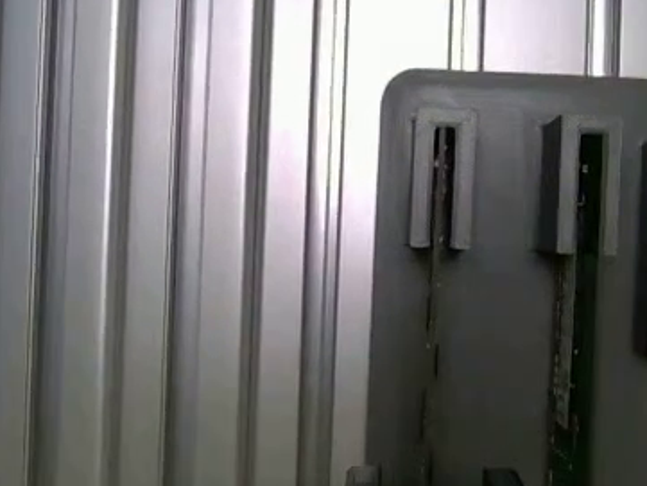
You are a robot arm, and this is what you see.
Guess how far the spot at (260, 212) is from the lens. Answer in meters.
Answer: The spot at (260, 212) sits about 0.208 meters away.
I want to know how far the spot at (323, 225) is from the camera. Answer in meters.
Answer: The spot at (323, 225) sits about 0.207 meters away.
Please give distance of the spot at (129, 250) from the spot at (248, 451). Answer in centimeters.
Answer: 6.8 centimeters or so.
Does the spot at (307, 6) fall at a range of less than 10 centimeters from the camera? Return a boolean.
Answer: false
